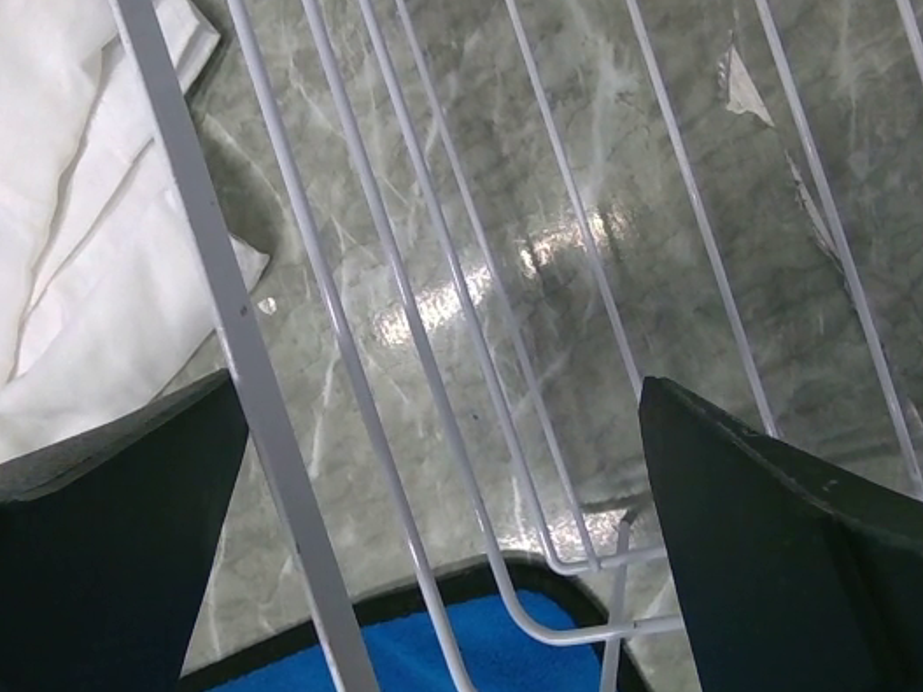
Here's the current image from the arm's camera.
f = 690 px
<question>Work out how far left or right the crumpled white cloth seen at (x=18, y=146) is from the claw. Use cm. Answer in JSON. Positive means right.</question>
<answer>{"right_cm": -16.5}</answer>
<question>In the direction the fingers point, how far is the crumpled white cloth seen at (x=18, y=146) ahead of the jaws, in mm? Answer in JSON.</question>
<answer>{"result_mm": 124}</answer>
